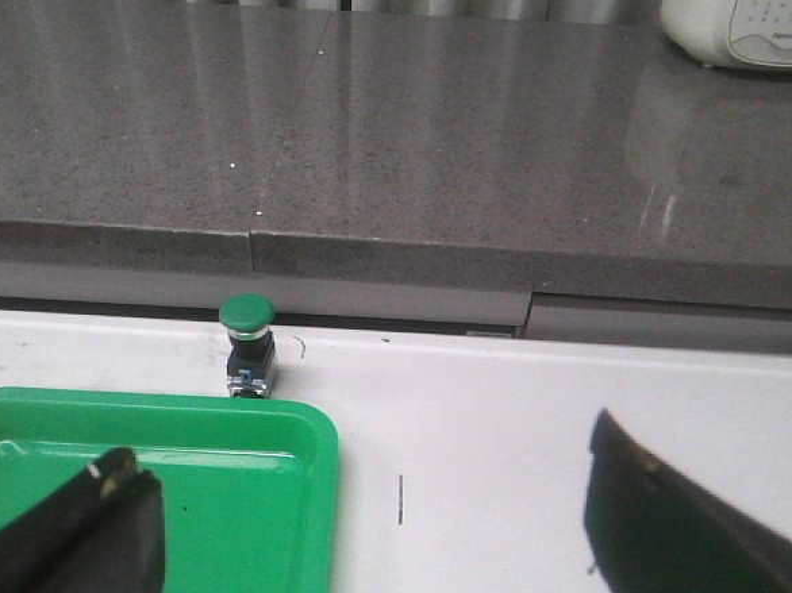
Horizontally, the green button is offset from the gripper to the left.
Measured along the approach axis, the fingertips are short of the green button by 33.6cm.
